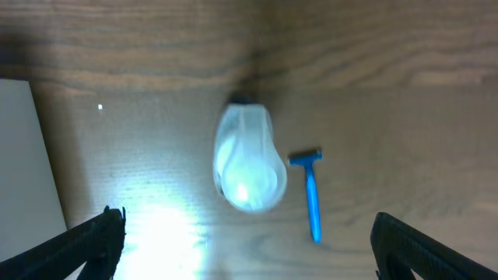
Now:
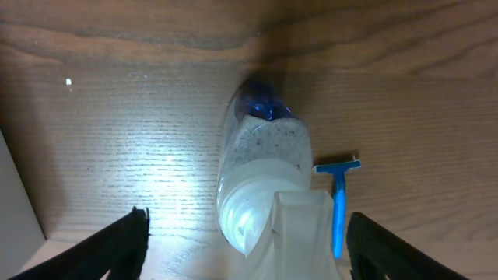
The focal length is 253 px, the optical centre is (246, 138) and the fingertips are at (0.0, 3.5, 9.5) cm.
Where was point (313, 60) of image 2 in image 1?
[278, 80]
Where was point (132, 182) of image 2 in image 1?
[145, 184]
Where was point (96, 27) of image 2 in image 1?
[122, 67]
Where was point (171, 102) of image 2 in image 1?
[175, 117]
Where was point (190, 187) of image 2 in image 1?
[192, 185]
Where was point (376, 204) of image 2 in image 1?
[341, 190]
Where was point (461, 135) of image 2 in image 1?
[395, 129]
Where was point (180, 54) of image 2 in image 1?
[181, 82]
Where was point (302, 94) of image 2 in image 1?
[271, 105]
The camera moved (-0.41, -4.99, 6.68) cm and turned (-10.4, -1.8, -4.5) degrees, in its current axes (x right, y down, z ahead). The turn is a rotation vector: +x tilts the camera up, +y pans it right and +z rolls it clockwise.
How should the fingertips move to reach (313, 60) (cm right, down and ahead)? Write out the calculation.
In image 1: (278, 80)
Lens distortion: small
Without the rotation = (278, 80) rotated by (10.4, 1.8, 4.5) degrees = (295, 32)
Shift in y = 32 − 60 = -28 px
Pixels from centre = 32 − 138 = -106 px
Depth = (focal length × move down − pixels from centre × move ahead) / shift = (253 × (-4.99) − (-106) × 6.68) / (-28) = (-1262.47 − (-708.08)) / (-28) = -554.39 / (-28) = 19.8 cm
Right of the camera = (x − centre x) × depth / focal length = (313 − 246) × 19.8 / 253 = 5.2 cm
Down from the camera = (y − centre y) × depth / focal length = (60 − 138) × 19.8 / 253 = -6.1 cm
From the fingertips = (right, down, depth) − fingertips = (5.2, -6.1, 19.8) − (0.0, 3.5, 9.5) = (5.2, -9.6, 10.3) cm
Would closing now pinch that exact spot? no
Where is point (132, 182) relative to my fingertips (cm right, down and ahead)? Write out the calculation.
In image 1: (145, 184)
Lens distortion: small
Without the rotation = (145, 184) rotated by (10.4, 1.8, 4.5) degrees = (154, 130)
Shift in y = 130 − 182 = -52 px
Pixels from centre = 130 − 138 = -8 px
Depth = (focal length × move down − pixels from centre × move ahead) / shift = (253 × (-4.99) − (-8) × 6.68) / (-52) = (-1262.47 − (-53.44)) / (-52) = -1209.03 / (-52) = 23.3 cm
Right of the camera = (x − centre x) × depth / focal length = (132 − 246) × 23.3 / 253 = -10.5 cm
Down from the camera = (y − centre y) × depth / focal length = (182 − 138) × 23.3 / 253 = 4.1 cm
From the fingertips = (right, down, depth) − fingertips = (-10.5, 4.1, 23.3) − (0.0, 3.5, 9.5) = (-10.5, 0.6, 13.8) cm
Would closing now pinch that exact spot? no
